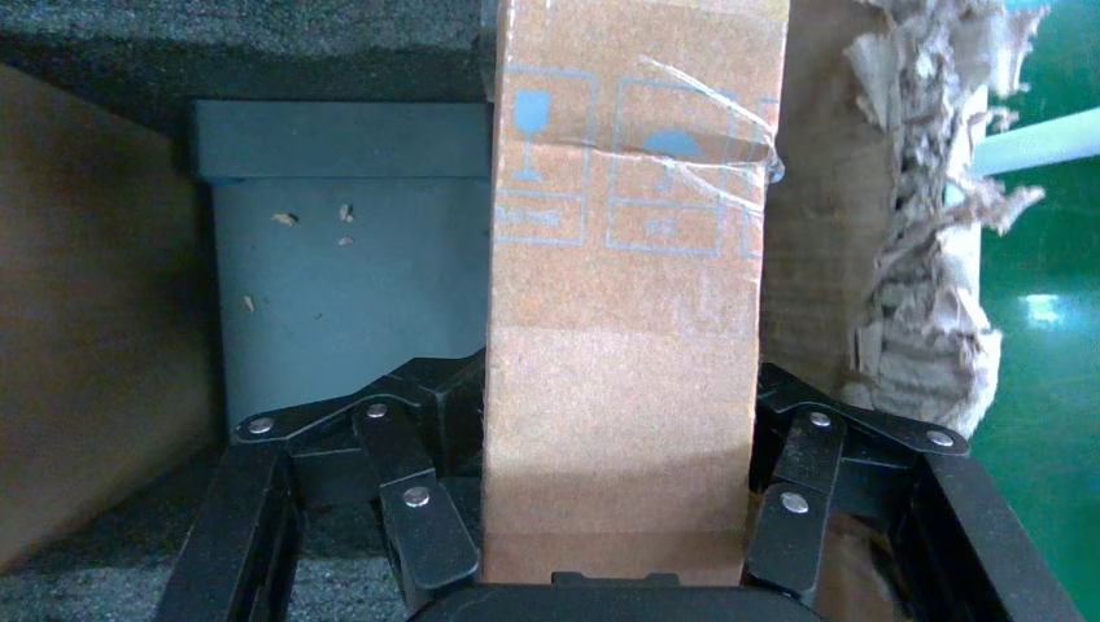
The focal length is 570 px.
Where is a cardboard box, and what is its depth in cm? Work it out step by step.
Pixel: (629, 287)
Edge pixels: (490, 286), (758, 295)
Size in the image = √((758 − 490)² + (295 − 286)²) = 268 px
Physical size ≈ 5.2 cm
Depth = focal length × physical size / size in the image = 570 × 5.2 / 268 = 11.1 cm
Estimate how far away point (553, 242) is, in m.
0.105
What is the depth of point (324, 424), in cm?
10.8
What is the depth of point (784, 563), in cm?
7.7
